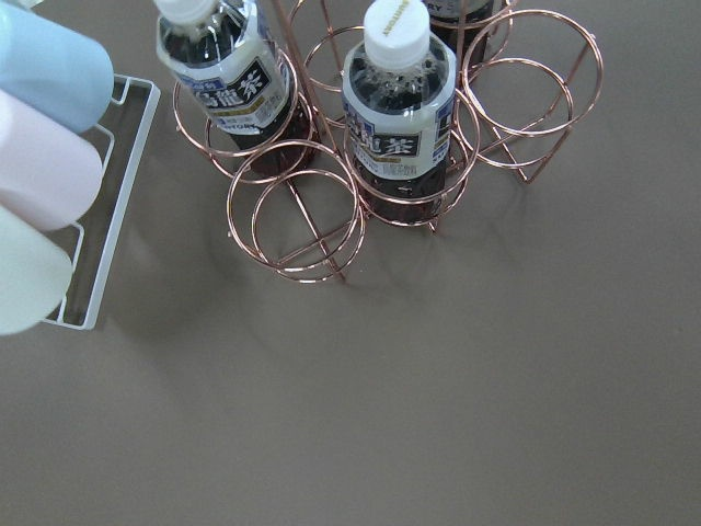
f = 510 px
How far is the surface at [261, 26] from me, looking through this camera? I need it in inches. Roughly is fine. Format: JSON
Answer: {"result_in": 11}
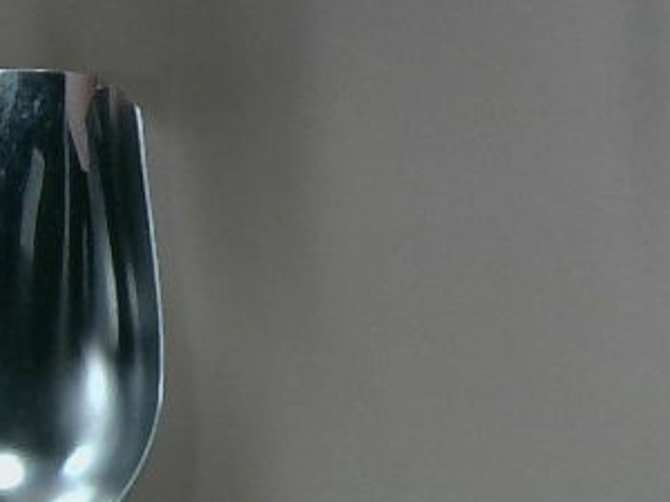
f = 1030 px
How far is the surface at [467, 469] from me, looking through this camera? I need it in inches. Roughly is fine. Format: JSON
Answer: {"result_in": 13}
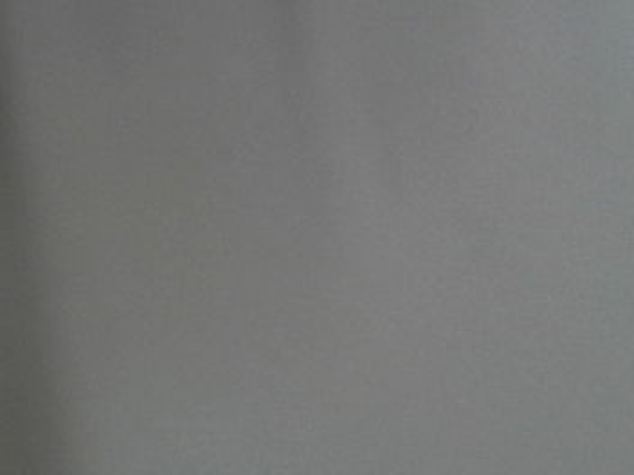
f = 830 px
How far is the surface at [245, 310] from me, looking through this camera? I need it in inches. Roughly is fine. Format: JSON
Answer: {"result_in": 13}
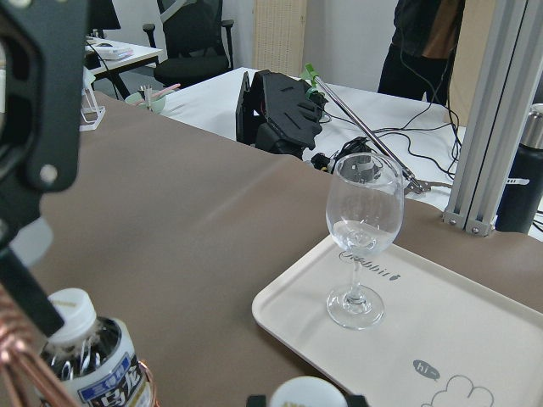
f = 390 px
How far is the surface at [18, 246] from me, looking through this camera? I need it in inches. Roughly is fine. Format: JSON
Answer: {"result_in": 4}
